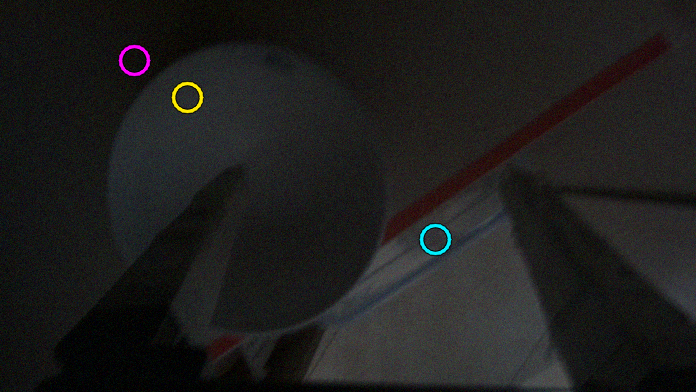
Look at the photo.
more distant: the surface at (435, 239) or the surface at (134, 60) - The surface at (435, 239).
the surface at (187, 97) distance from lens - 6.1 inches.
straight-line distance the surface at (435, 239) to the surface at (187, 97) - 11.8 inches.
